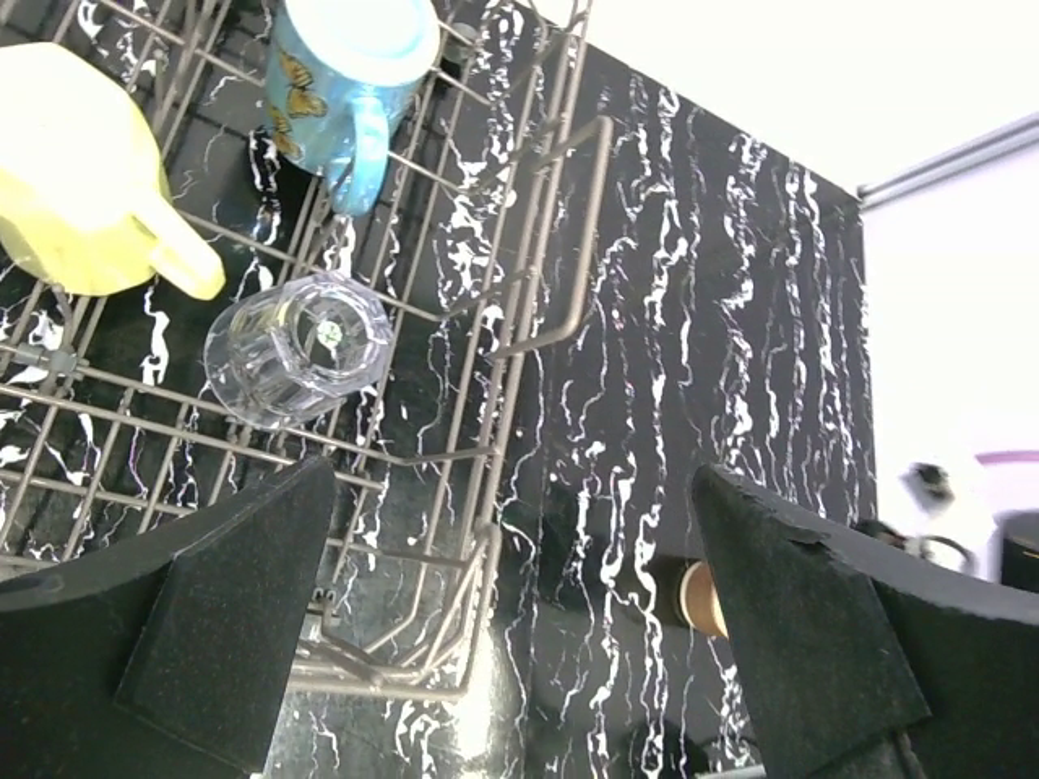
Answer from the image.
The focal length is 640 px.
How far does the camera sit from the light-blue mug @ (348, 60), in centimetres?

32.6

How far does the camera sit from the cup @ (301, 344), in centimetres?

31.5

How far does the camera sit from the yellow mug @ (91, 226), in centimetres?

27.5

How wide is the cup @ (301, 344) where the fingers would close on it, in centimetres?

6.9

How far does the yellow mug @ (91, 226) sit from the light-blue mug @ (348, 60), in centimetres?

14.9

